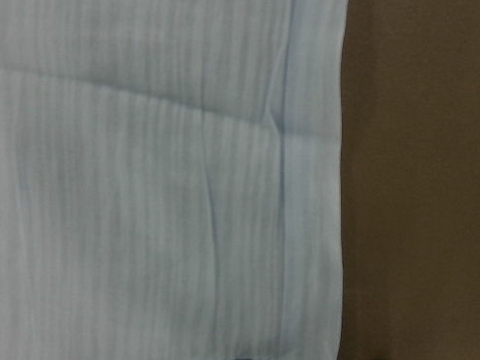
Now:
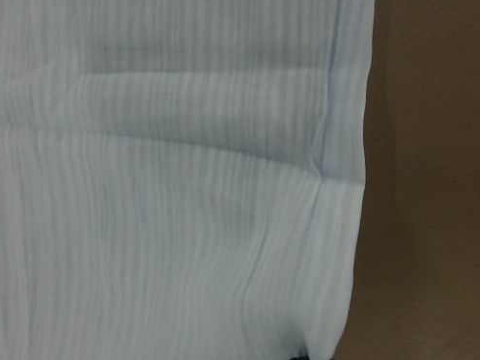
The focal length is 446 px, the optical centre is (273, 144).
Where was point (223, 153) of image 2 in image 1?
[140, 99]
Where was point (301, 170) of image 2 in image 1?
[252, 123]
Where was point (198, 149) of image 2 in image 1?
[105, 90]
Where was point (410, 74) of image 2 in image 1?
out of view
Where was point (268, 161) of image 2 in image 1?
[204, 111]
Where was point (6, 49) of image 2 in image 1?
out of view
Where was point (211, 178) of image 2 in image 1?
[123, 130]
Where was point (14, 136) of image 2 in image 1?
out of view
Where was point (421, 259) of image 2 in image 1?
[411, 249]
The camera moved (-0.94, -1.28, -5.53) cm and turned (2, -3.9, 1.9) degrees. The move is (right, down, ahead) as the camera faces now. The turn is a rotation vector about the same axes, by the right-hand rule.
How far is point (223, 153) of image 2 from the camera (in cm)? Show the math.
In image 1: (140, 99)
Lens distortion: small
Corrected for the turn = (140, 99) rotated by (-2, 3.9, -1.9) degrees = (172, 119)
Parallax in x = 172 - 223 = -51 px
Pixels from centre = 172 - 273 = -101 px
Depth = (focal length · move right - pixels from centre · move ahead) / parallax = (446 · (-0.94) - (-101) · (-5.53)) / (-51) = (-419.24 - 558.53) / (-51) = -977.77 / (-51) = 19.2 cm
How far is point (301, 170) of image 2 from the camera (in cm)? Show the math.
In image 1: (252, 123)
Lens distortion: small
Corrected for the turn = (252, 123) rotated by (-2, 3.9, -1.9) degrees = (282, 139)
Parallax in y = 139 - 170 = -31 px
Pixels from centre = 139 - 144 = -5 px
Depth = (focal length · move down - pixels from centre · move ahead) / parallax = (446 · (-1.28) - (-5) · (-5.53)) / (-31) = (-570.88 - 27.65) / (-31) = -598.53 / (-31) = 19.3 cm
